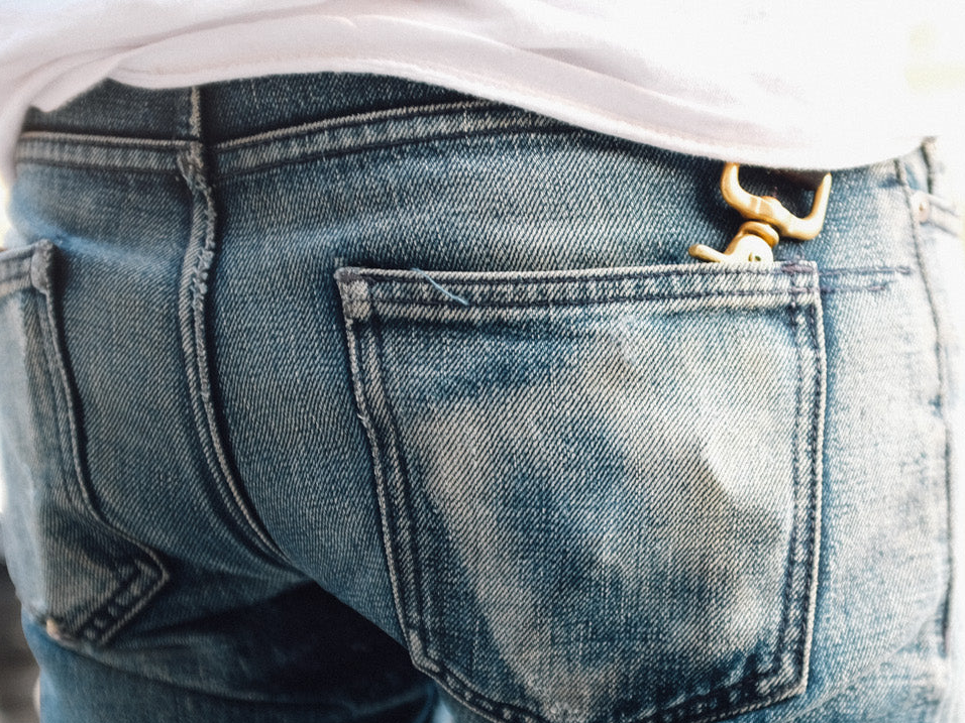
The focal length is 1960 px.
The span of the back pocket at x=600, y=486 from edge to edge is 158 mm.
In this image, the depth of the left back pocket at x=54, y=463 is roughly 678 mm.
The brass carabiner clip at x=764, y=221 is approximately 32 mm in width.
